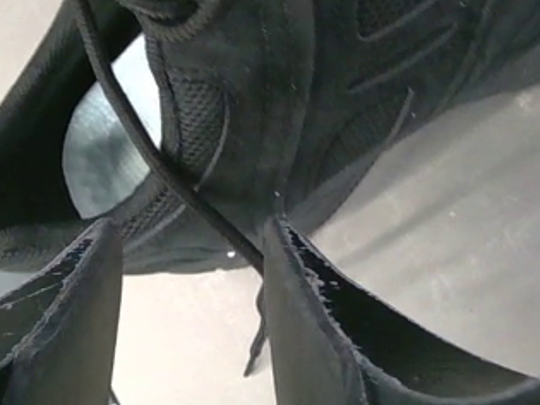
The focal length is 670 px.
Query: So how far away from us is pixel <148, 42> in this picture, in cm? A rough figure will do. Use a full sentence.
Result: Pixel <148, 42> lies at roughly 13 centimetres from the camera.
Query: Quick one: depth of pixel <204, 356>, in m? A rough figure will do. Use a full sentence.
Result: The distance between the lens and pixel <204, 356> is 0.29 metres.
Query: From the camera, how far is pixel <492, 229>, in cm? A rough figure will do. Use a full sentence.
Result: From the viewpoint of this photo, pixel <492, 229> is 21 centimetres away.
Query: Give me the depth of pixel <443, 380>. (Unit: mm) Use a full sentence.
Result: The distance between the lens and pixel <443, 380> is 71 millimetres.
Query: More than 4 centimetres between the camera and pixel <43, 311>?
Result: Yes.
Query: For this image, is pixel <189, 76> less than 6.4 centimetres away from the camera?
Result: No.
